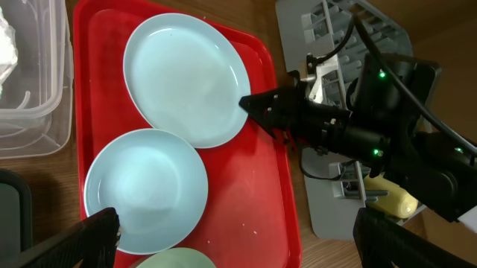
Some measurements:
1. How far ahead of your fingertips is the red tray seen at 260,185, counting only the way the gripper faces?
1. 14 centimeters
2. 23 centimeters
2
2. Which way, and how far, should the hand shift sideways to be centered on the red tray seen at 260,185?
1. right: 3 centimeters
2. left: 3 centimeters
1
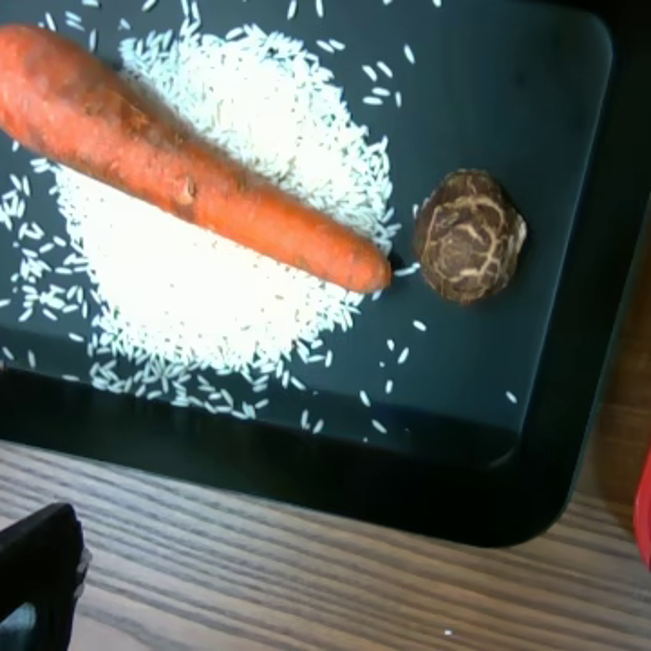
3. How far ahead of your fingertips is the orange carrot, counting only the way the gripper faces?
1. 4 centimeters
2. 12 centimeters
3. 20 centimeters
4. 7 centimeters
2
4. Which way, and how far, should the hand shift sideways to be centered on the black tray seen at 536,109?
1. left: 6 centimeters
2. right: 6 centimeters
2
